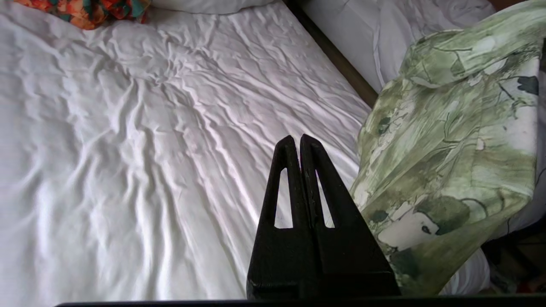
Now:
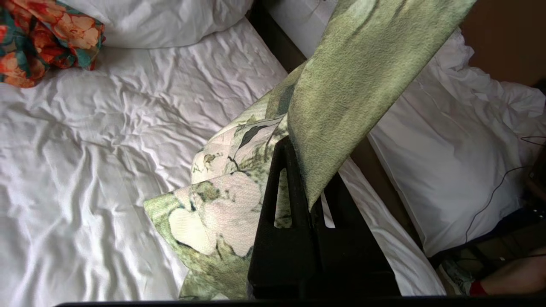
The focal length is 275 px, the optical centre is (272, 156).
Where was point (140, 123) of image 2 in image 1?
[182, 68]
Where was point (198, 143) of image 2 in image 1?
[234, 88]
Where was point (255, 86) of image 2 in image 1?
[289, 52]
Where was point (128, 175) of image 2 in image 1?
[170, 104]
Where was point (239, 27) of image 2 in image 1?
[275, 5]
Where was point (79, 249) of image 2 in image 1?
[123, 156]
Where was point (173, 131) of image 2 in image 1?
[212, 76]
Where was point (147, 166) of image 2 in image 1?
[187, 101]
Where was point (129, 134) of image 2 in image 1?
[171, 76]
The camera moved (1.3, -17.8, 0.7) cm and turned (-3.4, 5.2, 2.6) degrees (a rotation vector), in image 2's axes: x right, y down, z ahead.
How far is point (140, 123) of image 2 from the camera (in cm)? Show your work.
Same point in image 1: (182, 68)
Lens distortion: small
With the camera's turn undone = (182, 68) rotated by (3.4, -5.2, -2.6) degrees = (147, 51)
Parallax in y = 51 - 123 = -72 px
Pixels from centre = 51 - 156 = -105 px
Depth = (focal length * move down - pixels from centre * move ahead) / parallax = (275 * (-17.8) - (-105) * 0.7) / (-72) = (-4895 - (-73.5)) / (-72) = -4821.5 / (-72) = 67.0 cm
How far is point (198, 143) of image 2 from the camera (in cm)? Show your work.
Same point in image 1: (234, 88)
Lens distortion: small
With the camera's turn undone = (234, 88) rotated by (3.4, -5.2, -2.6) degrees = (204, 71)
Parallax in y = 71 - 143 = -72 px
Pixels from centre = 71 - 156 = -85 px
Depth = (focal length * move down - pixels from centre * move ahead) / parallax = (275 * (-17.8) - (-85) * 0.7) / (-72) = (-4895 - (-59.5)) / (-72) = -4835.5 / (-72) = 67.2 cm
